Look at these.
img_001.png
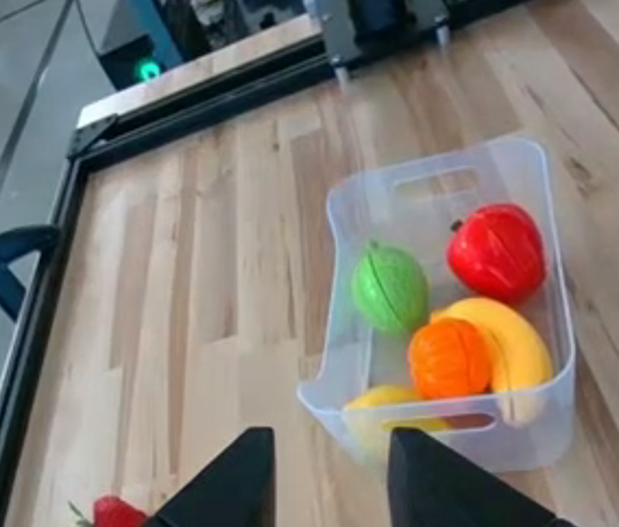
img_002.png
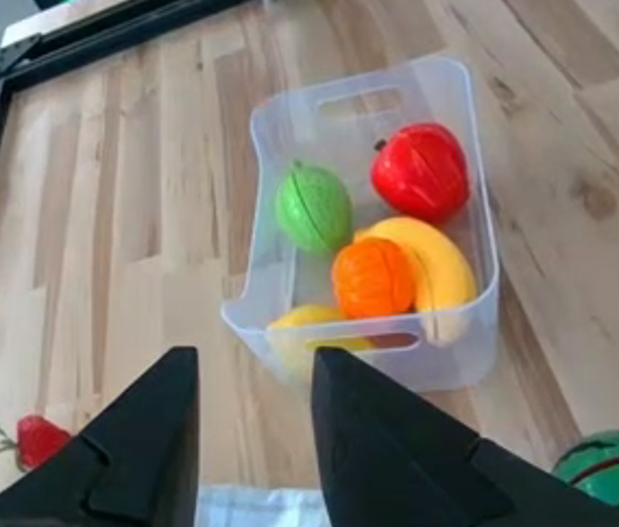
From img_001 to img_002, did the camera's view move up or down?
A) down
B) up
A) down
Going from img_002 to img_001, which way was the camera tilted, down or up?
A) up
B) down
A) up
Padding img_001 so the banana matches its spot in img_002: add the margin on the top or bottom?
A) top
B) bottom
B) bottom
